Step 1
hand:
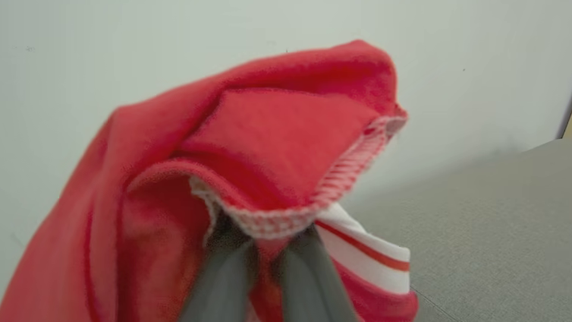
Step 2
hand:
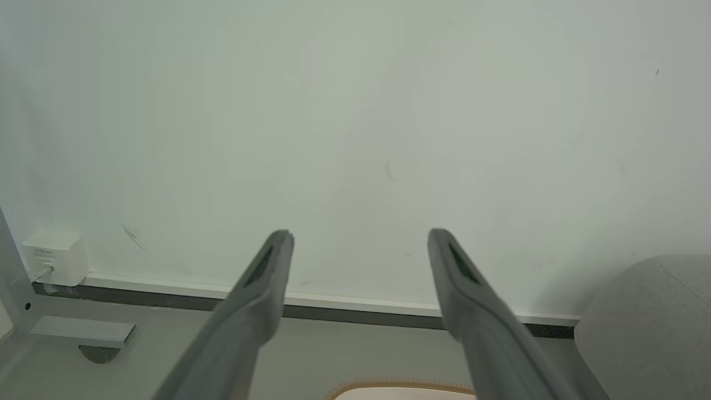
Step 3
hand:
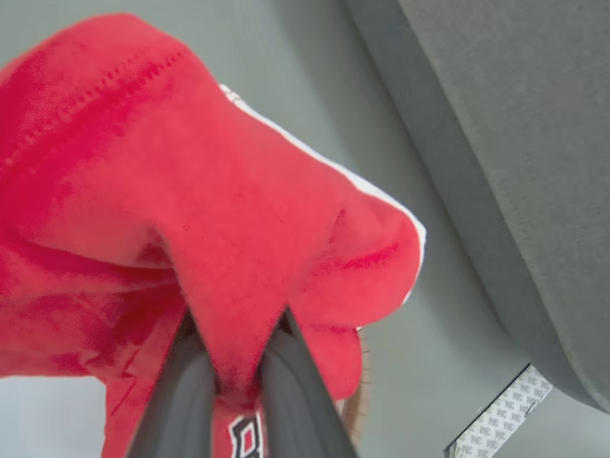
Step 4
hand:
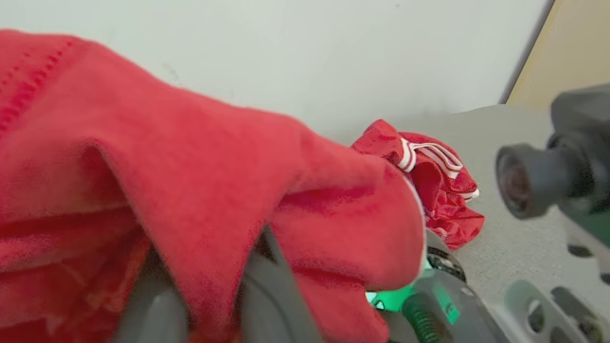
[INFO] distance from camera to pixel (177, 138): 8.3cm.
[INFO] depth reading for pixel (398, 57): 108.8cm.
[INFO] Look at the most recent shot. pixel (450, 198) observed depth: 59.8cm.
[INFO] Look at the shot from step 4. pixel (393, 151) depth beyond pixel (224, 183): 42.7cm.
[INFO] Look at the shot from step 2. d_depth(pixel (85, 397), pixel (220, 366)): 45.2cm.
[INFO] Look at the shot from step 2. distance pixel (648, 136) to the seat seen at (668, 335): 33.5cm.
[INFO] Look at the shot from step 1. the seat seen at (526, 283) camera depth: 51.4cm.
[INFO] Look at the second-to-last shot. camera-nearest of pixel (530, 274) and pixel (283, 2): Pixel (530, 274).
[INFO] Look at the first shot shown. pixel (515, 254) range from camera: 56.1cm.
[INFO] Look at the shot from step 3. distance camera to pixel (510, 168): 34.4cm.
